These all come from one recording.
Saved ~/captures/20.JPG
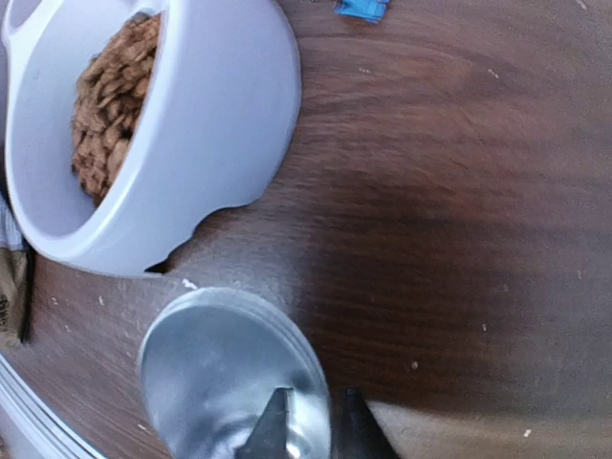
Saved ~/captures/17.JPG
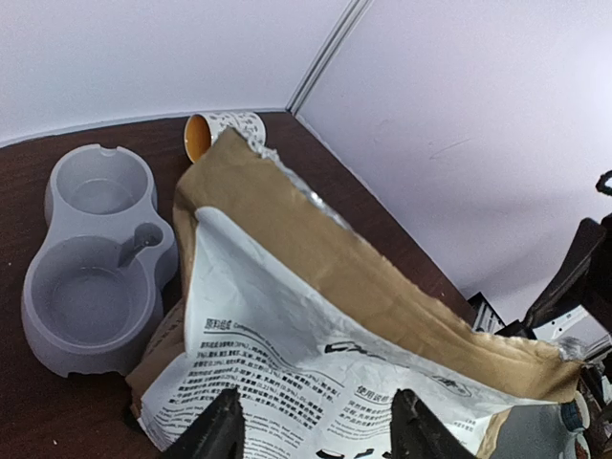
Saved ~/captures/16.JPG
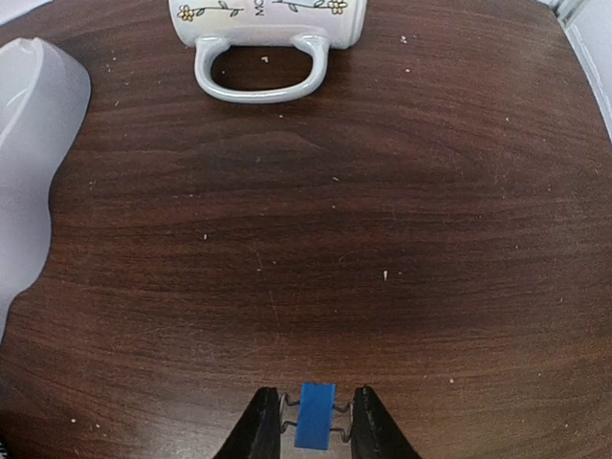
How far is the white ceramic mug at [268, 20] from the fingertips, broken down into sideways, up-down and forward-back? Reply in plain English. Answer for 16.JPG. Relative to the gripper's fingertips, the white ceramic mug at [268, 20] is positioned 2.7 centimetres to the left, 13.3 centimetres up and 13.8 centimetres forward.
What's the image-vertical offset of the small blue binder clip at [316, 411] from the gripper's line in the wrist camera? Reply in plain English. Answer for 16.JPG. To bring the jaws onto the small blue binder clip at [316, 411] vertically in the wrist view, the gripper should travel 1.8 centimetres down.
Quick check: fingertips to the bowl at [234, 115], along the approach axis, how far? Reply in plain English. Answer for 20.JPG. Moving straight along its axis, the tool tip reaches the level of the bowl at [234, 115] after 3.5 centimetres.
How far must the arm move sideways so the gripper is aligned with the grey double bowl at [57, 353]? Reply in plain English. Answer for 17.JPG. Laterally, the grey double bowl at [57, 353] lies away from the gripper tips by 23.0 centimetres to the left.
